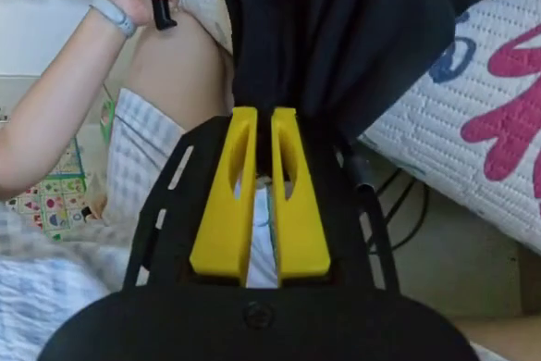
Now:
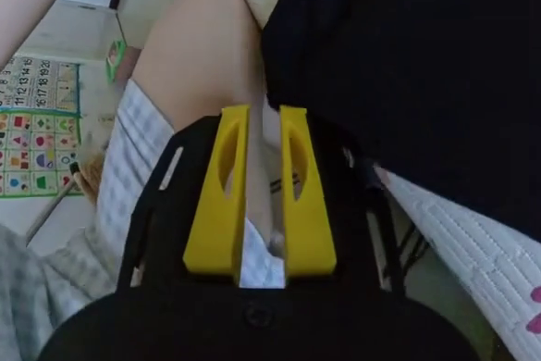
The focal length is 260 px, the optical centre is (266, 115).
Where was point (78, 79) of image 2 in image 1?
[77, 143]
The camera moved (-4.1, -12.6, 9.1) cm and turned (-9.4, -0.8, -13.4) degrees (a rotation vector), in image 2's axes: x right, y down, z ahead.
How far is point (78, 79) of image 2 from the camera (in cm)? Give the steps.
Match in image 1: (77, 143)
Lens distortion: too large to triangulate
Depth ≈ 152.2 cm
